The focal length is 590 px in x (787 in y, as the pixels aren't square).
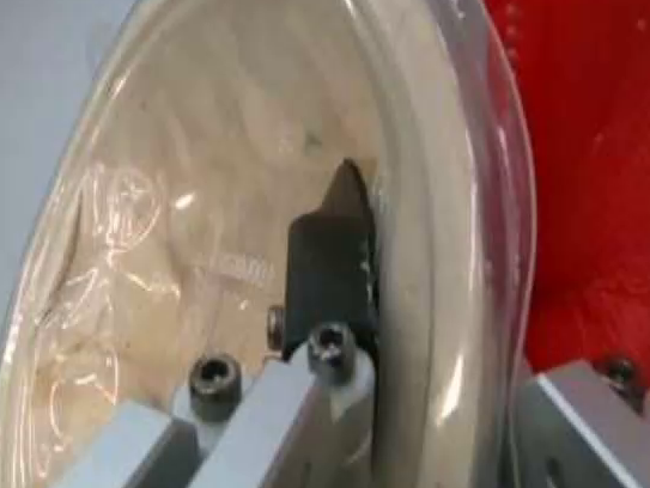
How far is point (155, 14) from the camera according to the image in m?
0.188

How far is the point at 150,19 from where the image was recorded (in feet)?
0.623

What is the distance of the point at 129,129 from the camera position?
0.203 metres

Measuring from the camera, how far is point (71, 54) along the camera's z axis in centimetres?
403.9
